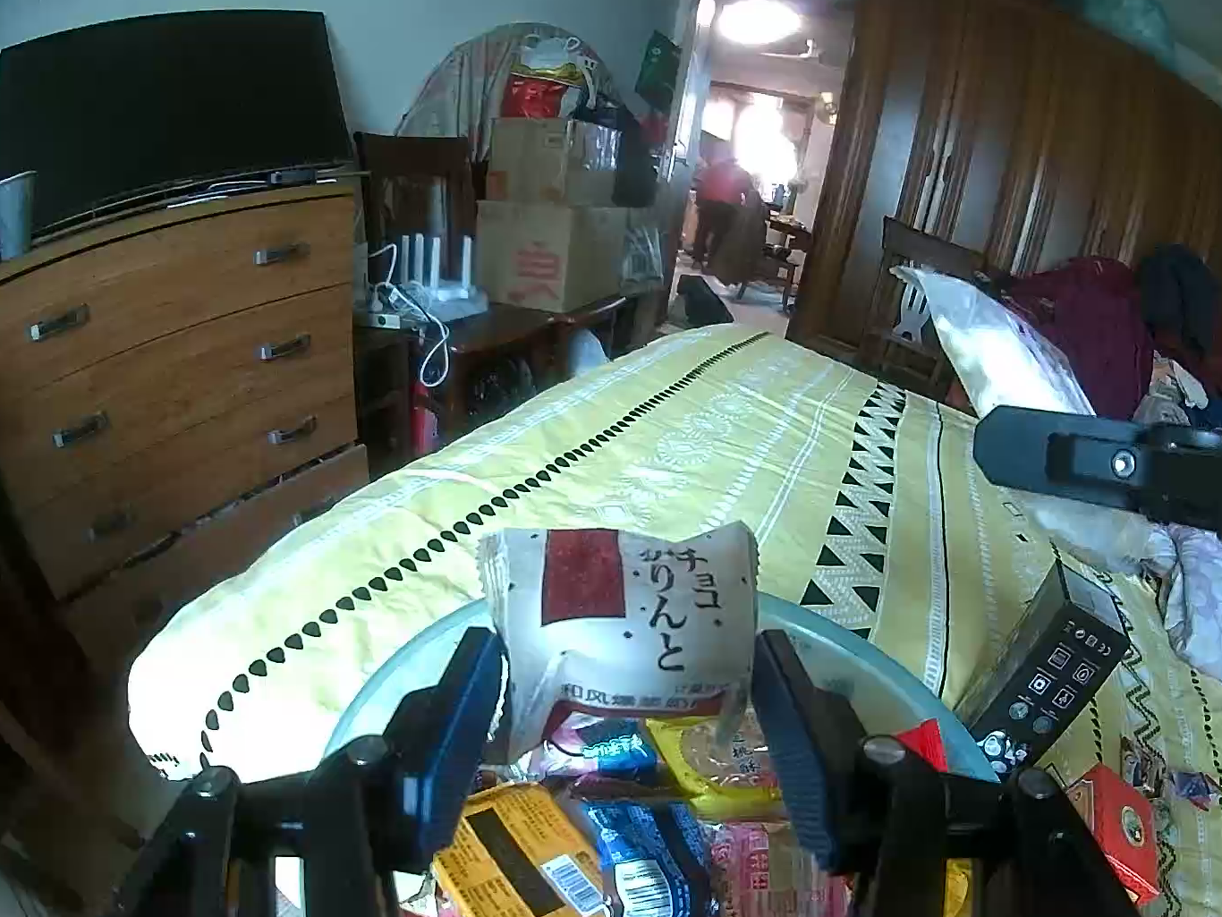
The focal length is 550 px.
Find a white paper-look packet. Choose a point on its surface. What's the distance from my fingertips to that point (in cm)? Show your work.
Where the fingertips would meet: pixel (615, 654), depth: about 13.1 cm
White paper-look packet: pixel (626, 623), depth: about 10.0 cm
Forward = object depth - fingertip depth = 10.0 - 13.1 = -3.1 cm
Right of the fingertips: about 0.2 cm
Down from the fingertips: about -1.4 cm
Distance = sqrt(forward^2 + right^2 + down^2) = sqrt((-3.1)^2 + 0.2^2 + (-1.4)^2) = 3.4 cm
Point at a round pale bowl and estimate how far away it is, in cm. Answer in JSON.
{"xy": [850, 649], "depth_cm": 30.9}
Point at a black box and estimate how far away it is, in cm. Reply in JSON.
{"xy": [1047, 676], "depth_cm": 30.1}
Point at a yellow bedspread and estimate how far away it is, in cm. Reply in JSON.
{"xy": [760, 444], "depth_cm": 76.5}
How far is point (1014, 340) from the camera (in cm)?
10.7
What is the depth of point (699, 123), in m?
1.97
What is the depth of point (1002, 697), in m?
0.33
